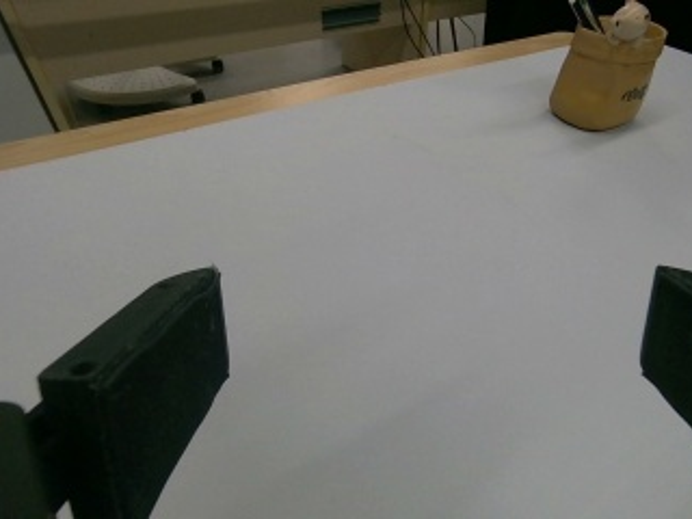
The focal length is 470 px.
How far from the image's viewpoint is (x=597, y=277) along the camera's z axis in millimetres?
266

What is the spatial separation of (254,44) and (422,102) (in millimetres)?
1179

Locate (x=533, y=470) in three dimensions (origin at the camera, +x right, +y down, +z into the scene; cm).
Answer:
(7.6, 8.6, 18.5)

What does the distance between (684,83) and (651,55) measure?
16.8 centimetres

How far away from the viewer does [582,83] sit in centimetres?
38.6

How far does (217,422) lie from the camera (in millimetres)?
209

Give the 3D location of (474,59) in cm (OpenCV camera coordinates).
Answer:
(16.7, -26.0, 59.6)

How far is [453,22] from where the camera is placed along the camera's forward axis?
1734 mm

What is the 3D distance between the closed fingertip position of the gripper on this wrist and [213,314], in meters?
0.05

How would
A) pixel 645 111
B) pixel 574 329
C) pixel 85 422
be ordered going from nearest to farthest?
1. pixel 85 422
2. pixel 574 329
3. pixel 645 111

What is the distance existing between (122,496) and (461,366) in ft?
0.59

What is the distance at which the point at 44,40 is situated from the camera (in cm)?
121.1

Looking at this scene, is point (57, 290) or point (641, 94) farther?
point (641, 94)

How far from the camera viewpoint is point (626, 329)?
9.31 inches

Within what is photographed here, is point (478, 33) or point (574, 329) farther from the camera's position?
point (478, 33)

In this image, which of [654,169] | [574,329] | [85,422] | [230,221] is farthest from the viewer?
[654,169]

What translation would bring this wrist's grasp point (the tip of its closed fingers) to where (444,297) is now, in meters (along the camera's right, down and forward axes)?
(0.036, 0.014, 0.147)

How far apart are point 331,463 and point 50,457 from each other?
0.14 m

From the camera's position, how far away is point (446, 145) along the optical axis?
1.276ft

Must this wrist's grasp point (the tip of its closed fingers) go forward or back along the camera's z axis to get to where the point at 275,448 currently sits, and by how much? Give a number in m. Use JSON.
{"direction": "forward", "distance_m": 0.086}

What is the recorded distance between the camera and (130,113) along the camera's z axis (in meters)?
1.83

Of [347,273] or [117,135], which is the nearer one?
[347,273]

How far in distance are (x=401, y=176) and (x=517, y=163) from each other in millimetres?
97

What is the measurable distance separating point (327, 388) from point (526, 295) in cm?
12.4

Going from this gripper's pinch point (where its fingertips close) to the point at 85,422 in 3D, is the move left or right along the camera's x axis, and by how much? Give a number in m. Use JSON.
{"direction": "left", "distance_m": 0.053}

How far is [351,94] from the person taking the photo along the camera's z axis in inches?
18.51

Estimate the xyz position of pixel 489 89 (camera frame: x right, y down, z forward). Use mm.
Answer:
(149, -176, 475)
